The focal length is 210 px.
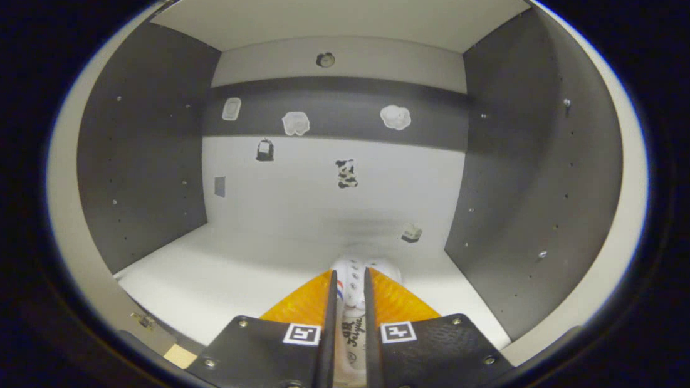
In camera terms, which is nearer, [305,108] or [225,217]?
[305,108]

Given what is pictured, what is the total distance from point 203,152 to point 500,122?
48.2 centimetres

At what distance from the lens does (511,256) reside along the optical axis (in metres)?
0.154

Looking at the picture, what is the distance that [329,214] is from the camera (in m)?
0.323

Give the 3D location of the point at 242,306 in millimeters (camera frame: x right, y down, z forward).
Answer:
(-117, 147, 174)

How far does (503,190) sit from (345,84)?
0.901 feet

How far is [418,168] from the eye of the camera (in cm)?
29.1

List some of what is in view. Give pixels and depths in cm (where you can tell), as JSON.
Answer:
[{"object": "pale bottom shelf", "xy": [210, 277], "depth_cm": 20.7}, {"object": "shoe cabinet", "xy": [153, 145]}]

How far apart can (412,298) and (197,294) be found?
24.1 centimetres

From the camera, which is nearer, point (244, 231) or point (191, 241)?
point (191, 241)

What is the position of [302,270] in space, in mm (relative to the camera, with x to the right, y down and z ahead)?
(-61, 125, 266)

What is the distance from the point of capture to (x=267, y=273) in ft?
0.807

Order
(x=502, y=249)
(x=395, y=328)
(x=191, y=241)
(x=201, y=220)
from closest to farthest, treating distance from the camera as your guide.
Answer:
(x=395, y=328) → (x=502, y=249) → (x=191, y=241) → (x=201, y=220)

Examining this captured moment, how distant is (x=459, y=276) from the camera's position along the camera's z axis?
0.809ft

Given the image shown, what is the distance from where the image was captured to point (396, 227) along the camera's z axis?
32.0 centimetres

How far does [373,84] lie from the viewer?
26.2cm

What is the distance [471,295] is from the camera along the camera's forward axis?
0.199m

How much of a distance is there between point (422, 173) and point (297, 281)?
253 millimetres
